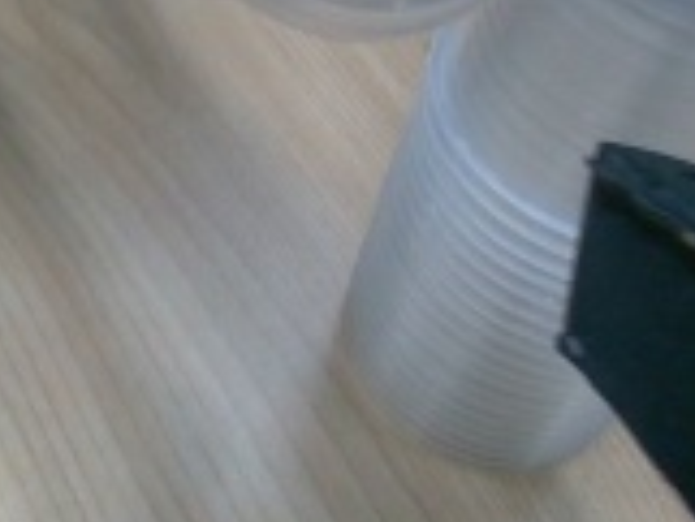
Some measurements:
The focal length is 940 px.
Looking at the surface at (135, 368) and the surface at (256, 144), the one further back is the surface at (256, 144).
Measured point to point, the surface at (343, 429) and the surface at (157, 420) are 45 mm apart.
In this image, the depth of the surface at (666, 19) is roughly 137 mm.
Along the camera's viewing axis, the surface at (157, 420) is 225 mm out.
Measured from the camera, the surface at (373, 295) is 222 mm away.
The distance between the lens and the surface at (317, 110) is 291 mm.
